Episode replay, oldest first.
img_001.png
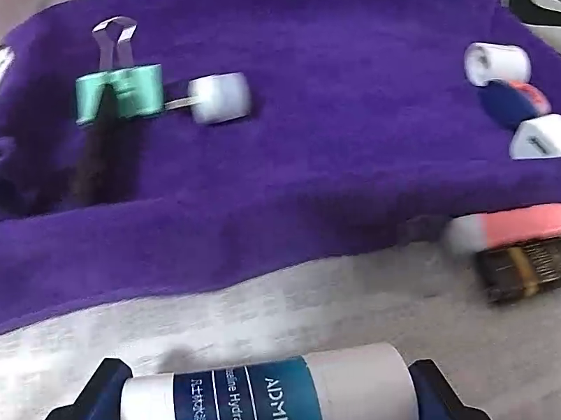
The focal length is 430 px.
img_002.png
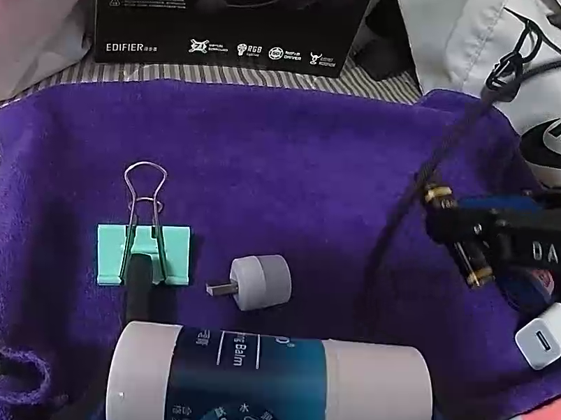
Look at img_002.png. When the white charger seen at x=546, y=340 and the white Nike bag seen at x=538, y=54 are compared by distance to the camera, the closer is the white charger.
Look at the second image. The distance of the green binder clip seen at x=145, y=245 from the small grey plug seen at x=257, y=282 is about 2 inches.
